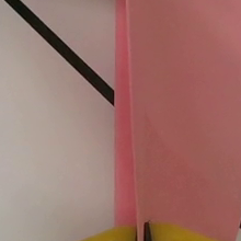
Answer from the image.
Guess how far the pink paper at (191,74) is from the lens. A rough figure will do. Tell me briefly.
14 cm or so.
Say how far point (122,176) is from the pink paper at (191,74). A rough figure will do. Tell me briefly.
Best guess: 4 cm.
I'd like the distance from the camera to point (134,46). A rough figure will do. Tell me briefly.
The camera is 13 cm from point (134,46).
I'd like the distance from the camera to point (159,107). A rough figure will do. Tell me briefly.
That's 13 cm.
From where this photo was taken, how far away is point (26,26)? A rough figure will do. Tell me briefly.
Point (26,26) sits about 14 cm away.
